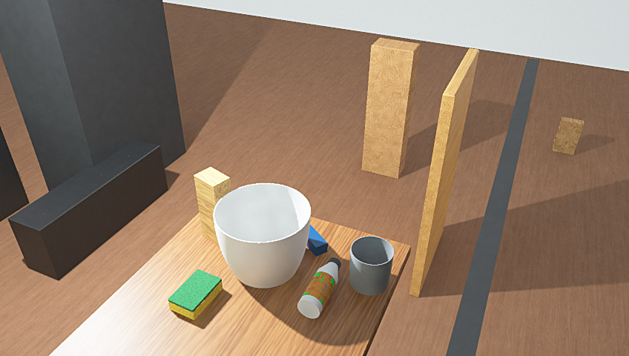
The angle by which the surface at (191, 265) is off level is 0°.
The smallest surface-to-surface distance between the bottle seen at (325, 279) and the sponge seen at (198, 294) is 17 centimetres.
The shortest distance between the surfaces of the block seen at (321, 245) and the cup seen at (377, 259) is 8 centimetres.
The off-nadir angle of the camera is 56°.
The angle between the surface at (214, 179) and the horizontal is 0°.
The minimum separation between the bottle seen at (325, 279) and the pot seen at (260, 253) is 4 centimetres.
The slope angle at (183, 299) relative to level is 0°.
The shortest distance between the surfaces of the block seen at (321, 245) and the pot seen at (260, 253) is 3 centimetres.
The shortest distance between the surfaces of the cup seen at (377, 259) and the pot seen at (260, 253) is 9 centimetres.
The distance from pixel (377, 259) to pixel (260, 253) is 28 centimetres.
